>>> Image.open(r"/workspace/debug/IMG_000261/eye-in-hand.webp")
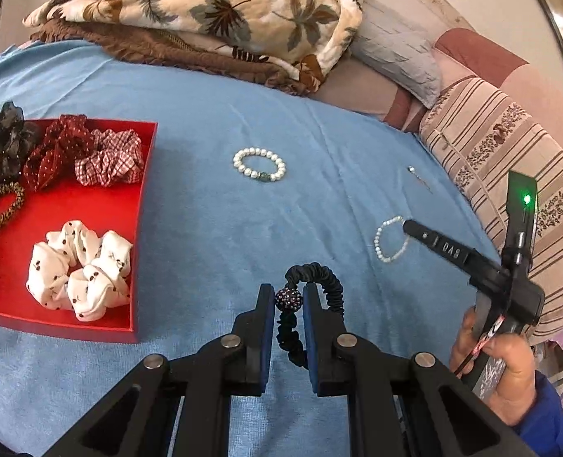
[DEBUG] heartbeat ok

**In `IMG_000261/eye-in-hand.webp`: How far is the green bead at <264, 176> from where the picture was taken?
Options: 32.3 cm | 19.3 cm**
32.3 cm

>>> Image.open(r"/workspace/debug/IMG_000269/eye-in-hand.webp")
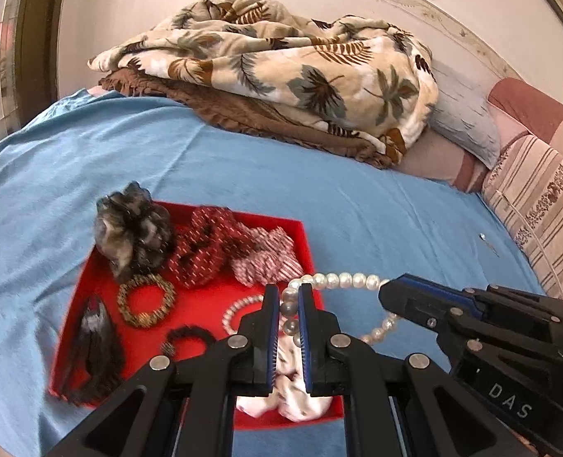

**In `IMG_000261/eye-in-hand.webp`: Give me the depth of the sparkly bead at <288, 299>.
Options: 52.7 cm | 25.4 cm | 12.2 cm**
12.2 cm

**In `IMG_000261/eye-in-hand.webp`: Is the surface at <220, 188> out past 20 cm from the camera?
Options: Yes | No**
Yes

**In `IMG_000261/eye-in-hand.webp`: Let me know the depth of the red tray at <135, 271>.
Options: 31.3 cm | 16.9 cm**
16.9 cm

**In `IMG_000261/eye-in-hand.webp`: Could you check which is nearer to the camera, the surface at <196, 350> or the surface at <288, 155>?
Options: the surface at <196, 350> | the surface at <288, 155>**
the surface at <196, 350>

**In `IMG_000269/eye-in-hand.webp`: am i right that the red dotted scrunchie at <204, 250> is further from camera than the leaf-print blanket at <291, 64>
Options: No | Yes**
No

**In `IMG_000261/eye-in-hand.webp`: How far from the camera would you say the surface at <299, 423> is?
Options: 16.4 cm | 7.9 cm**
16.4 cm

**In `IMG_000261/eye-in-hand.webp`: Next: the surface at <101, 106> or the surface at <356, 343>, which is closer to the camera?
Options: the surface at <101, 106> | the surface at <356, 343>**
the surface at <356, 343>

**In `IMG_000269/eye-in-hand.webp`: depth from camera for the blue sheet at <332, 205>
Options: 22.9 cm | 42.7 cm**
42.7 cm

